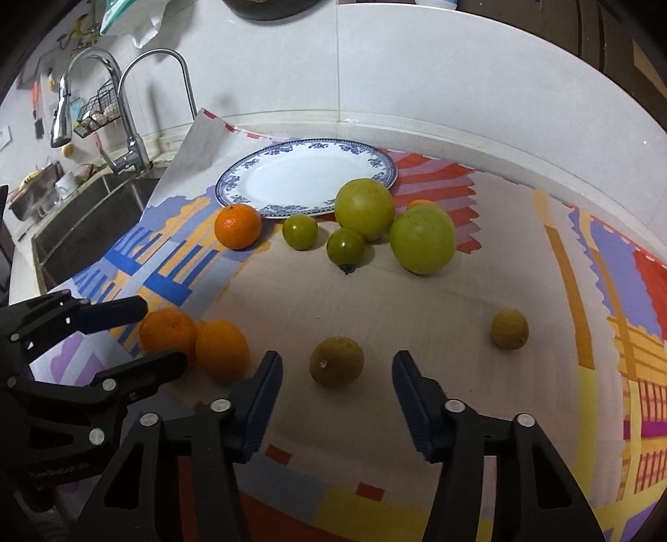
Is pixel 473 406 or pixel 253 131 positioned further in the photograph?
pixel 253 131

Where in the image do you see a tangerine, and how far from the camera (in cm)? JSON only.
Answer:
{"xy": [239, 226], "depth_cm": 18.9}

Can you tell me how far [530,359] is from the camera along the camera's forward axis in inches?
5.26

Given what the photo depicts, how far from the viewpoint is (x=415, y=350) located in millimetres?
146

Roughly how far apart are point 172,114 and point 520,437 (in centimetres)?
73.2

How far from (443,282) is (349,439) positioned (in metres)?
0.127

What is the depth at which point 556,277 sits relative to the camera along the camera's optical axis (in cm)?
18.0

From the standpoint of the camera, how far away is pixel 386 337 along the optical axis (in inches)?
5.98

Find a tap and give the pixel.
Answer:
[124,104]

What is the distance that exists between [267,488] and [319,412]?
5.1cm

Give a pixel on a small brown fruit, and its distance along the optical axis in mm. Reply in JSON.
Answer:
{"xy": [337, 361], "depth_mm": 119}

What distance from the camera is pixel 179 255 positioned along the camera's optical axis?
8.19 inches

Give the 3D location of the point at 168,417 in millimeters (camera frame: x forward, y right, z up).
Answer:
(115, -101, -78)

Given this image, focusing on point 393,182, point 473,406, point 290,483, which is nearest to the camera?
point 290,483

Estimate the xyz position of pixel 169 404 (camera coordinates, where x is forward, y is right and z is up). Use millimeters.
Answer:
(121, -103, -72)

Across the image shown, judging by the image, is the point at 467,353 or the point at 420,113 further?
the point at 420,113

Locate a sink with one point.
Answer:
(96, 212)

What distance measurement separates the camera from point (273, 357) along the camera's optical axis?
0.352 ft

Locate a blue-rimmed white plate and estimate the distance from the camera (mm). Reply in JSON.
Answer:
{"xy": [233, 179], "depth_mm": 282}

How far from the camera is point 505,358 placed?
137 millimetres

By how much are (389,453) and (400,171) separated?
30.6cm

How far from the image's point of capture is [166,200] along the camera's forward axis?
28.8cm
